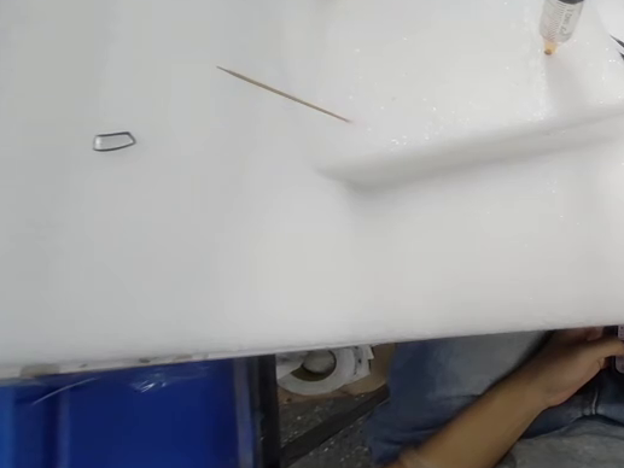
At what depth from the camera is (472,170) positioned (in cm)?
20.5

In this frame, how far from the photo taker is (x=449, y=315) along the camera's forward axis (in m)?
0.201

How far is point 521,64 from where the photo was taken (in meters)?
0.160

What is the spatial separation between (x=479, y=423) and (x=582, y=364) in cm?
9.3

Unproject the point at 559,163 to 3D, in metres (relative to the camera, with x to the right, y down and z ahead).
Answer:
(0.105, -0.050, 0.182)

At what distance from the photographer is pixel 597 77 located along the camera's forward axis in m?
0.142

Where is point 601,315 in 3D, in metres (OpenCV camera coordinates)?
(0.115, 0.056, 0.158)

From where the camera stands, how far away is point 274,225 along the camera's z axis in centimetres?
25.2

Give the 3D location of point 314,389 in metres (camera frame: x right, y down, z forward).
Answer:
(-0.003, 0.370, 0.876)

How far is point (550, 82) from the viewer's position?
152mm

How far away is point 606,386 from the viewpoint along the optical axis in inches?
11.03

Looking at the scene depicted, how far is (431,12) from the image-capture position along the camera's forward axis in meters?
0.189

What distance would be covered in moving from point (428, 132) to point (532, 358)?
245 millimetres

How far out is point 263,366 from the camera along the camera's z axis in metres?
0.583
